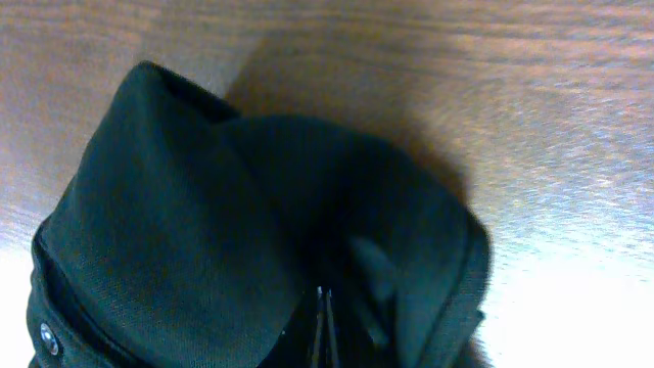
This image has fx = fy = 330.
<question>which way to nudge the arm for the black cloth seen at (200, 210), left or right
Tell me briefly.</question>
<answer>Left, I think.</answer>
<question>From the fingertips, how far forward (along the gripper axis) is the black cloth? Tell me briefly.</question>
<answer>Around 2.5 cm to go.</answer>
